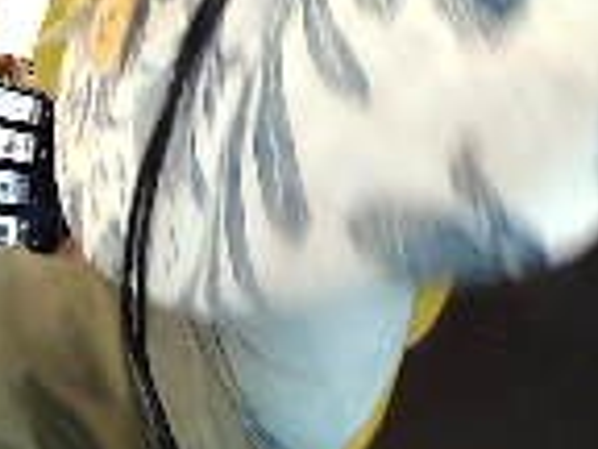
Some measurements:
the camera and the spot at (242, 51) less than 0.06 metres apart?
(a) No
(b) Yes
(a)
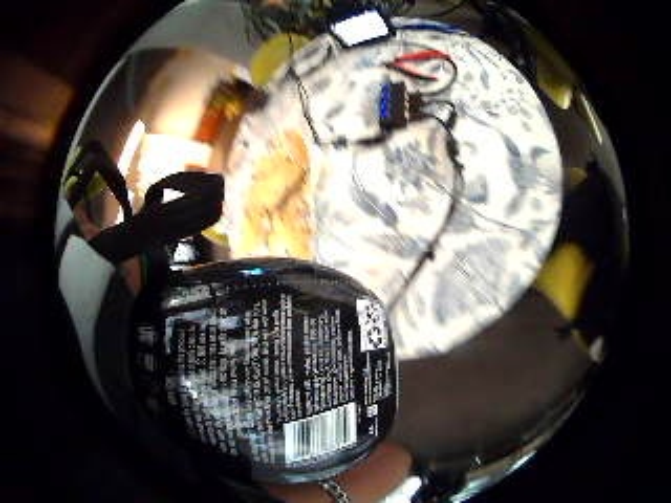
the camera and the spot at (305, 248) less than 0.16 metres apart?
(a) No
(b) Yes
(a)
